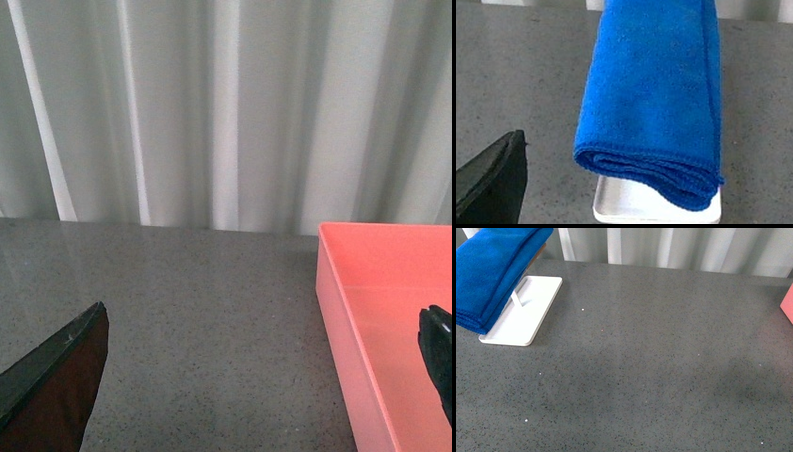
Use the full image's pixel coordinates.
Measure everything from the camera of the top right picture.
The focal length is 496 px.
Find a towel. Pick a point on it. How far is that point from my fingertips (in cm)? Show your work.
Where the fingertips would meet: pixel (722, 152), depth ≈ 10.2 cm
Towel: pixel (652, 66), depth ≈ 35.1 cm
Forward = object depth - fingertip depth = 35.1 - 10.2 = 24.9 cm
Right of the fingertips ≈ -2.7 cm
Down from the fingertips ≈ -0.9 cm
Total distance = sqrt(forward^2 + right^2 + down^2) = sqrt(24.9^2 + (-2.7)^2 + (-0.9)^2) = 25.1 cm
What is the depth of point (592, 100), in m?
0.32
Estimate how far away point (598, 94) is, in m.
0.33
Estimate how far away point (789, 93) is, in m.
0.58
